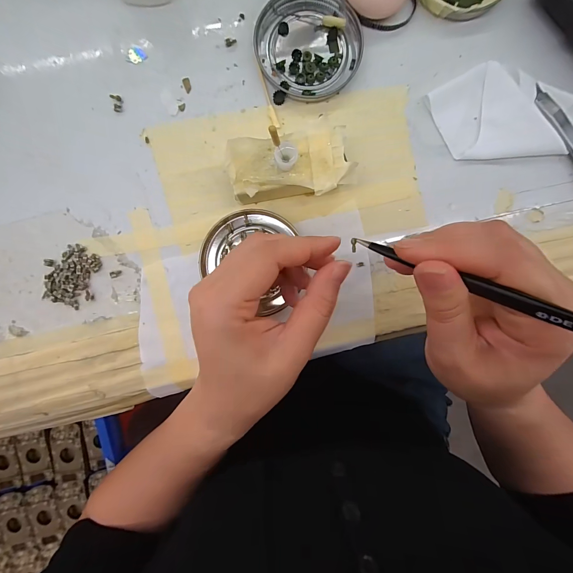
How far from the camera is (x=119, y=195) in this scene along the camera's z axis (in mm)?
233

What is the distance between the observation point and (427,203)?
23.2 centimetres

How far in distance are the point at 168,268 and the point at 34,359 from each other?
12.2 cm

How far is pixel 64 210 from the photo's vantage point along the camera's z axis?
9.26 inches

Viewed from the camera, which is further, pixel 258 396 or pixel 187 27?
pixel 187 27

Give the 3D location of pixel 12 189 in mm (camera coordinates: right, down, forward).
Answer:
(-206, -74, 232)

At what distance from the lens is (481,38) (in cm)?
22.0

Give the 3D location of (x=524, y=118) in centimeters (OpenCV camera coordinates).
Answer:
(18.6, -13.1, 22.3)

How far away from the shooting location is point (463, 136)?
0.225 meters

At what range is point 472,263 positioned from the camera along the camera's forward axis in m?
0.122

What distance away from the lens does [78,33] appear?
0.225 m

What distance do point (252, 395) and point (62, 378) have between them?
0.168 meters

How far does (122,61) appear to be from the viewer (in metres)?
0.227

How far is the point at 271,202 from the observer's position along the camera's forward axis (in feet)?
0.768

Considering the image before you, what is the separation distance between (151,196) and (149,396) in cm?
15.9

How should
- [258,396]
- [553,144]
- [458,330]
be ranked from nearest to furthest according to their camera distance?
1. [458,330]
2. [258,396]
3. [553,144]

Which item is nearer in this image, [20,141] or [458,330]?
[458,330]

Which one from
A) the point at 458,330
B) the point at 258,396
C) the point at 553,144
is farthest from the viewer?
the point at 553,144

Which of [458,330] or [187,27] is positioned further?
[187,27]

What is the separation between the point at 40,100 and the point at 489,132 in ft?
1.119

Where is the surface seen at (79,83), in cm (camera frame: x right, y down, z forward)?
(-15.4, -15.2, 22.5)

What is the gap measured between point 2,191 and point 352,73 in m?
0.281

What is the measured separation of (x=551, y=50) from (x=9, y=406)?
0.493 meters
